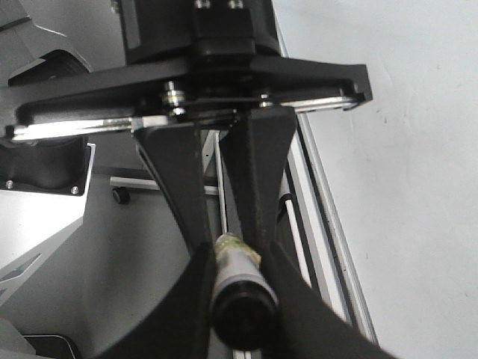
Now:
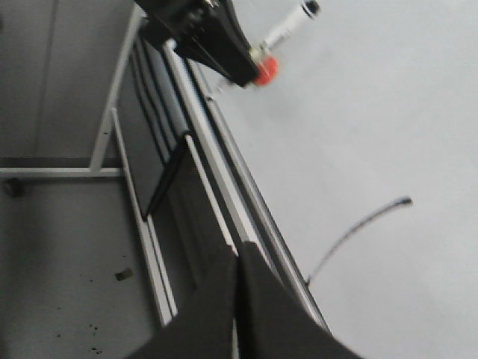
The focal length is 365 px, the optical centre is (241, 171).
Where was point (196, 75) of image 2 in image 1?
[306, 138]
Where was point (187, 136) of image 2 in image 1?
[287, 200]
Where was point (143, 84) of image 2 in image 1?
hidden
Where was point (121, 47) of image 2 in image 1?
hidden
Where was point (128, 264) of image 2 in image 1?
hidden
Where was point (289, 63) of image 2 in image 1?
[439, 177]
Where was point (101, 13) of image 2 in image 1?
hidden
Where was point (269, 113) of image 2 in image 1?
[398, 229]
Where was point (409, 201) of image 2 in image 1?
out of view
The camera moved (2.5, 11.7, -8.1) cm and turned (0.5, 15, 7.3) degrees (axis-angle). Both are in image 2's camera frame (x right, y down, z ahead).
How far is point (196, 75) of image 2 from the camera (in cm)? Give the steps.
Match in image 1: (306, 138)
Lens distortion: small
Without the rotation = (306, 138) rotated by (-0.5, -15, -7.3) degrees = (205, 140)
Shift in y = 140 - 75 = 65 px
Pixels from centre = 140 - 171 = -31 px
Depth = (focal length * move down - pixels from centre * move ahead) / shift = (365 * 11.7 - (-31) * (-8.1)) / 65 = (4270.5 - 251.1) / 65 = 4019.4 / 65 = 61.8 cm
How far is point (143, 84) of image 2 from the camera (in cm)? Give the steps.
Match in image 1: hidden, so can't triangulate
Estimated depth: about 85.0 cm
